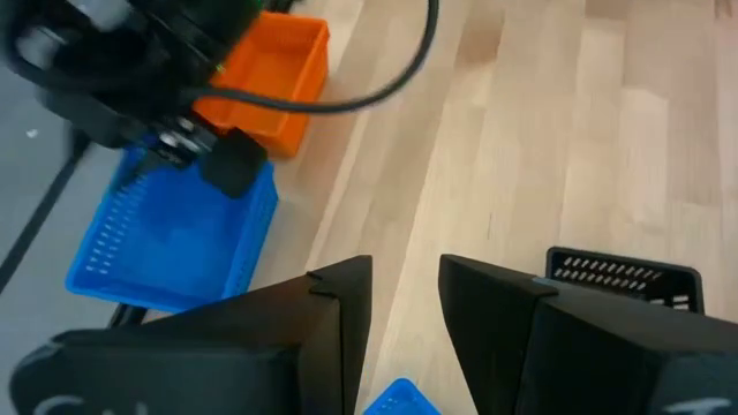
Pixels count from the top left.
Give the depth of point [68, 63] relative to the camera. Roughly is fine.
It's about 23 cm away.
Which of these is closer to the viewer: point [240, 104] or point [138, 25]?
The closer one is point [138, 25].
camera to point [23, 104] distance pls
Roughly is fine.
Around 148 cm.
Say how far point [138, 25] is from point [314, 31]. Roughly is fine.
22 cm
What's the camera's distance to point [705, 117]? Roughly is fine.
38 cm, roughly.
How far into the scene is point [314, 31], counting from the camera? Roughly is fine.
It's roughly 42 cm from the lens.
